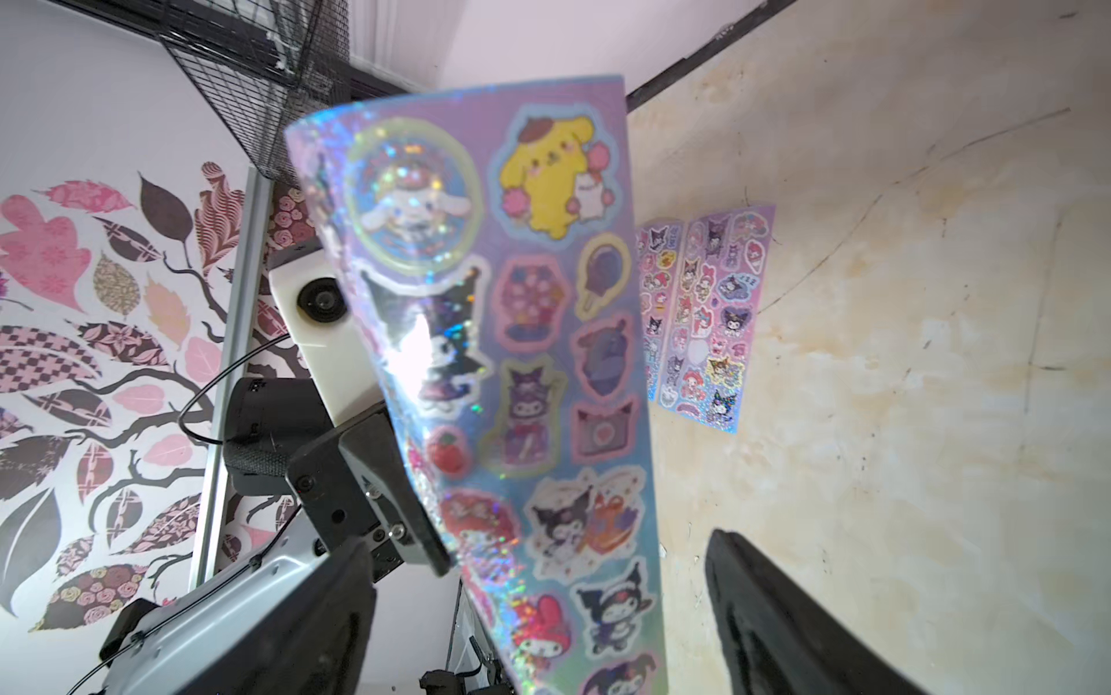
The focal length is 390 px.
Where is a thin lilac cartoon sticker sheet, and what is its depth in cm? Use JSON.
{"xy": [468, 191], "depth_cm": 7.1}
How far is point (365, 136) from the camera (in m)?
0.067
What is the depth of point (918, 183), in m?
0.222
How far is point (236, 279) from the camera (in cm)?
58.7
